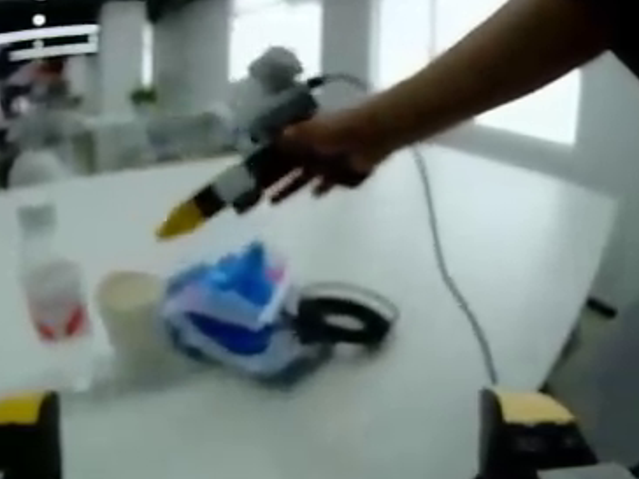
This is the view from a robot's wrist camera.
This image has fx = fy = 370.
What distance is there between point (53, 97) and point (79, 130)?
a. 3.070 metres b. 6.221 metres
a
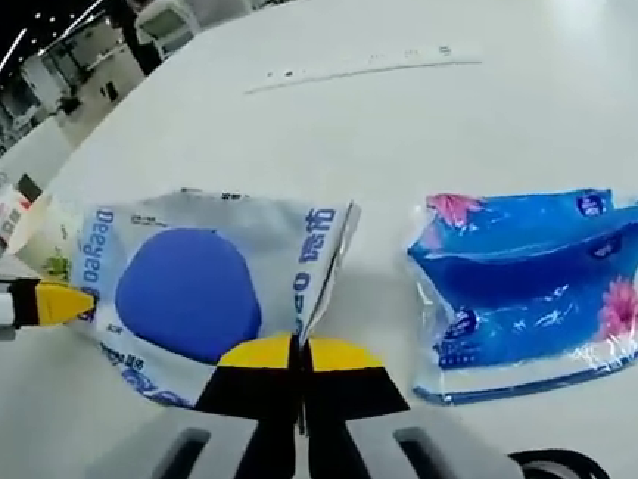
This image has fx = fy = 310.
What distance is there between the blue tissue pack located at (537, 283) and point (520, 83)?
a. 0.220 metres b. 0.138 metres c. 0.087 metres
a
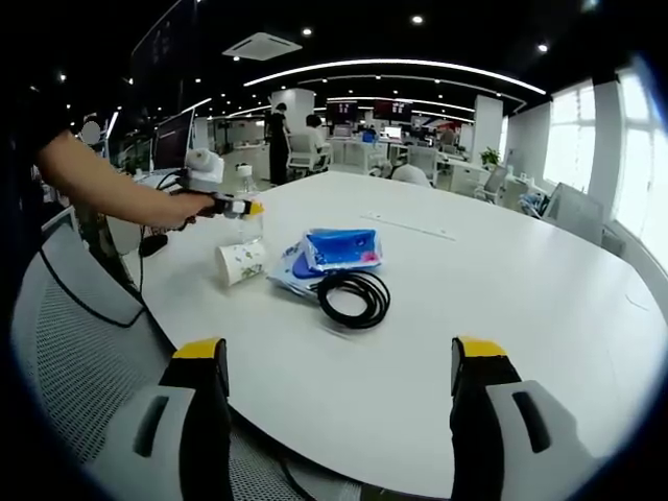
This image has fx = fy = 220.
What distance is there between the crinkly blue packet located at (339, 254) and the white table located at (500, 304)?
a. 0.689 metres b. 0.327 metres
b
